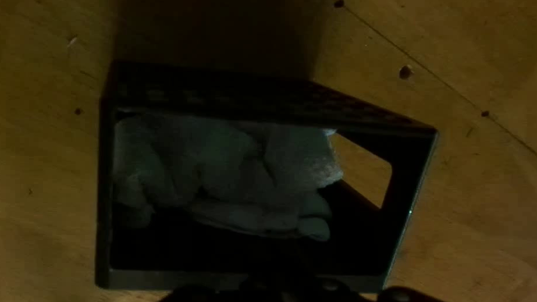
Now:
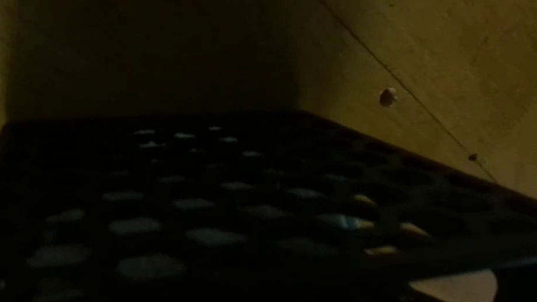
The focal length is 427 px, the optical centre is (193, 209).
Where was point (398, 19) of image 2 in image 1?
[409, 15]
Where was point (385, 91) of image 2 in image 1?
[403, 67]
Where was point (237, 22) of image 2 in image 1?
[289, 31]
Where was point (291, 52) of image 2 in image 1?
[328, 46]
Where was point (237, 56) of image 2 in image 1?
[290, 53]
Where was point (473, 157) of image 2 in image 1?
[486, 113]
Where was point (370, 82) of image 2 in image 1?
[390, 62]
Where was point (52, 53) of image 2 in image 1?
[172, 62]
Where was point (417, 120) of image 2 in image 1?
[432, 87]
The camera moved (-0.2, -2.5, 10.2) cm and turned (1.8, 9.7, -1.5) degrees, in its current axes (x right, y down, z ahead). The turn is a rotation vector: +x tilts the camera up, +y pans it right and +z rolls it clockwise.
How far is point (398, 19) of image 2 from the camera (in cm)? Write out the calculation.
In image 1: (409, 15)
Lens distortion: small
With the camera's turn undone = (409, 15) rotated by (-1.8, -9.7, 1.5) degrees = (327, 48)
Shift in x = 327 - 398 = -71 px
Pixels from centre = 327 - 193 = 134 px
Depth = (focal length * move right - pixels from centre * move ahead) / shift = (427 * (-0.2) - 134 * 10.2) / (-71) = (-85.4 - 1366.8) / (-71) = -1452.2 / (-71) = 20.5 cm
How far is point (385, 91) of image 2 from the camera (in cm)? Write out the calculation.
In image 1: (403, 67)
Lens distortion: small
With the camera's turn undone = (403, 67) rotated by (-1.8, -9.7, 1.5) degrees = (321, 95)
Shift in x = 321 - 385 = -64 px
Pixels from centre = 321 - 193 = 128 px
Depth = (focal length * move right - pixels from centre * move ahead) / shift = (427 * (-0.2) - 128 * 10.2) / (-64) = (-85.4 - 1305.6) / (-64) = -1391 / (-64) = 21.7 cm
